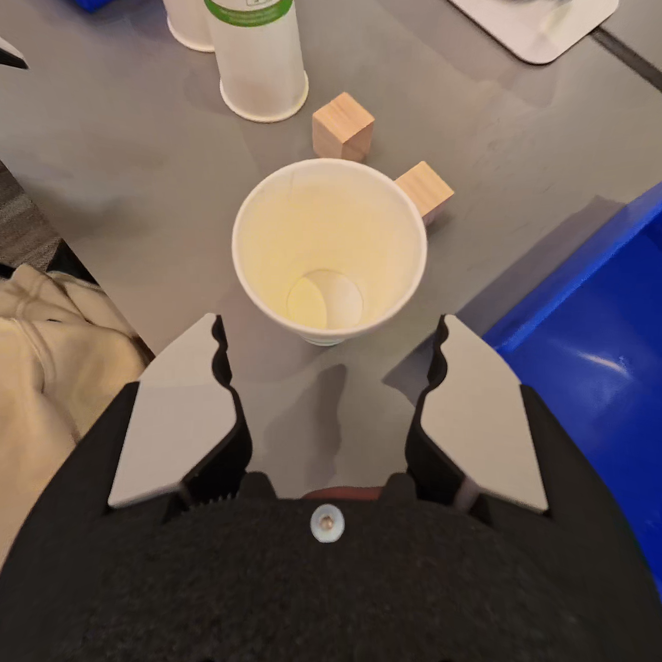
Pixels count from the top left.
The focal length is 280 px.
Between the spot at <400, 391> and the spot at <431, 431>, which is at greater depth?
spot at <400, 391>
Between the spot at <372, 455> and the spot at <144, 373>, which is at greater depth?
spot at <372, 455>
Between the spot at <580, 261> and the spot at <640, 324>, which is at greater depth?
spot at <640, 324>
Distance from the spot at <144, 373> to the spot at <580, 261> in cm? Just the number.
25.5
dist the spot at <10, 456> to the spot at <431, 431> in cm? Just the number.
30.9
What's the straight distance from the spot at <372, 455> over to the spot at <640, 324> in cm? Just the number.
26.8
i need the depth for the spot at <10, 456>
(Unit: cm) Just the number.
20.9
